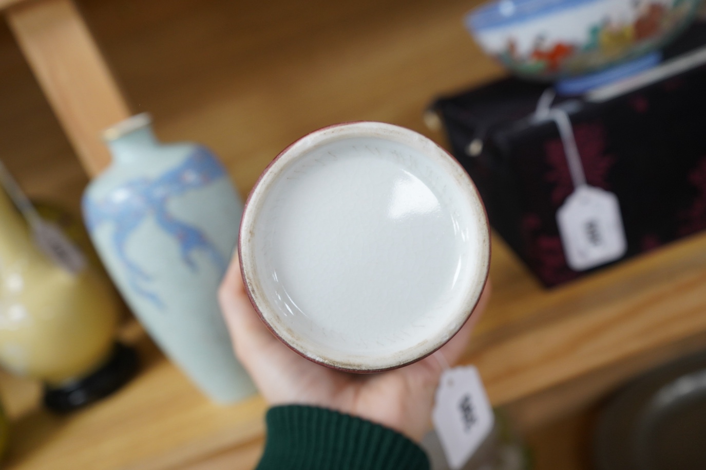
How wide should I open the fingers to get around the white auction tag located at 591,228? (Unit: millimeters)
37 mm
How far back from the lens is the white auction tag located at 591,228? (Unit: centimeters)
41 cm
